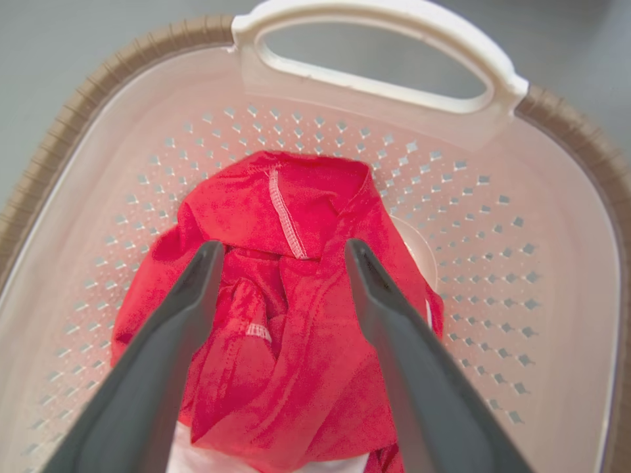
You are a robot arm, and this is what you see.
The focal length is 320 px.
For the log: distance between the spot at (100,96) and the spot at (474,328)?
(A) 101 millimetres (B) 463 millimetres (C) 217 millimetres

(C)

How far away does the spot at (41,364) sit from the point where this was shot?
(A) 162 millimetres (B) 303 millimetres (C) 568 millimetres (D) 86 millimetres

(A)

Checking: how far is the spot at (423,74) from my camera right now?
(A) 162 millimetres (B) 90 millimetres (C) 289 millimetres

(C)

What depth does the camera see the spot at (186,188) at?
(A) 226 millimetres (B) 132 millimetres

(A)

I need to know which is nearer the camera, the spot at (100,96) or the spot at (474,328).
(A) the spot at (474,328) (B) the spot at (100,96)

(B)

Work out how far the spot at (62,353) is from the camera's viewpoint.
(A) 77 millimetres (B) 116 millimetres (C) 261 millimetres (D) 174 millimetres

(D)

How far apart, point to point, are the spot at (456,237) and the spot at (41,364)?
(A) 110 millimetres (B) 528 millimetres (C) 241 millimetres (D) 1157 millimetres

(C)

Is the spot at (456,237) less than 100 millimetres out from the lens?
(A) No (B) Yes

(A)

